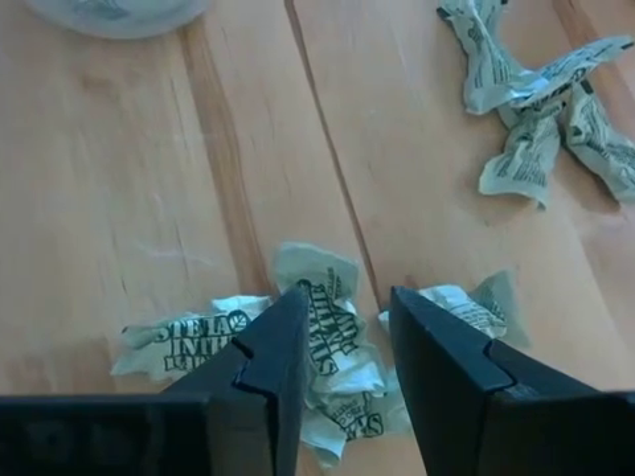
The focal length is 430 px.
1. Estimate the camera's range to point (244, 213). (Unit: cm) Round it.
About 15 cm.
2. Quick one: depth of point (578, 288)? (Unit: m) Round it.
0.16 m, roughly.
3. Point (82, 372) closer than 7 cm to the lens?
no
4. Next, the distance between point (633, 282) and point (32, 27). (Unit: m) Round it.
roughly 0.24 m
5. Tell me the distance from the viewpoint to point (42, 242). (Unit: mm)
137 mm from the camera.
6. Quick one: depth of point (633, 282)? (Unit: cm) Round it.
I'd say 17 cm.
